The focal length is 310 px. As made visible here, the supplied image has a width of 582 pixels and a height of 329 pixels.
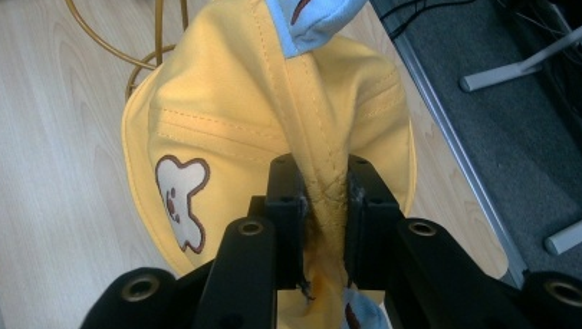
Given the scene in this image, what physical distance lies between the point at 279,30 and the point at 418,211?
16.88 inches

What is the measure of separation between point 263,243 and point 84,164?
1.229ft

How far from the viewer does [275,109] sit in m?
0.102

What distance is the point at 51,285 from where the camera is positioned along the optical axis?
318 millimetres

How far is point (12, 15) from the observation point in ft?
1.254

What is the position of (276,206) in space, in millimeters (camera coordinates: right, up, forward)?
(-4, -10, 78)

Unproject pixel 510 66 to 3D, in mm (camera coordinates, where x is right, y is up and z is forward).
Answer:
(1036, 461, 1481)

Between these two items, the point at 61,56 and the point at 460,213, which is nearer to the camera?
the point at 61,56

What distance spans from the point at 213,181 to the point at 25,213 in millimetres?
336

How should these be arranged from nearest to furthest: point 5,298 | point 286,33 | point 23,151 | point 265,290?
point 265,290, point 286,33, point 5,298, point 23,151

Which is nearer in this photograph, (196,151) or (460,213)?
(196,151)

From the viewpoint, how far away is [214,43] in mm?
121

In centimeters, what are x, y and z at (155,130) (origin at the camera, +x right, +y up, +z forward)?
(-5.6, 1.4, 12.8)

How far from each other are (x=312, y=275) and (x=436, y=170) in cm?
44.8

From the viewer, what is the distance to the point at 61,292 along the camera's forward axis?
1.045 ft

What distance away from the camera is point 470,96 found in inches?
55.64

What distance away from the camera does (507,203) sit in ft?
4.285

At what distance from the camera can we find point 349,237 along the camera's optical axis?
8.9 cm

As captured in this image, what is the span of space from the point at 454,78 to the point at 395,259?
62.11 inches

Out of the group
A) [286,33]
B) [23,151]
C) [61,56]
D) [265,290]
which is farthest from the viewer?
[61,56]

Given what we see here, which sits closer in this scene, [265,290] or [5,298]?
[265,290]

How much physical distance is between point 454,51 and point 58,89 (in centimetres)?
158.2

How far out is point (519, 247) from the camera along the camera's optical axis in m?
1.262
